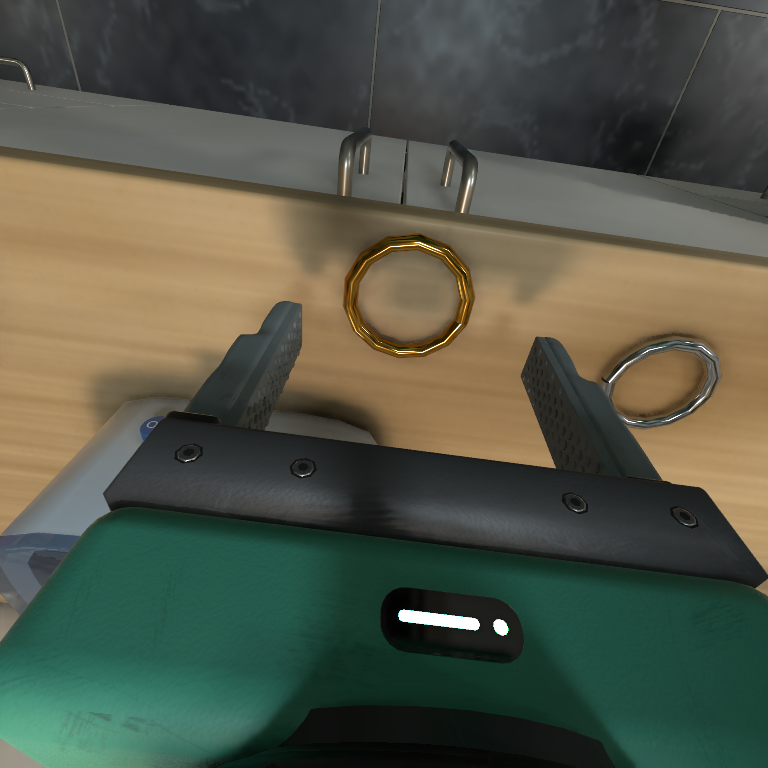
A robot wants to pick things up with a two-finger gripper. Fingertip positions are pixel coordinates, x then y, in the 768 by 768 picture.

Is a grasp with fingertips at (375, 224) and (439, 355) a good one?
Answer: Yes

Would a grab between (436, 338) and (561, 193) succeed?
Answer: No

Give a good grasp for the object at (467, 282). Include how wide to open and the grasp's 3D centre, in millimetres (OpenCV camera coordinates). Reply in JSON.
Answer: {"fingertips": [[321, 297], [495, 297]], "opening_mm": 89, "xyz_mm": [12, -44, 205]}

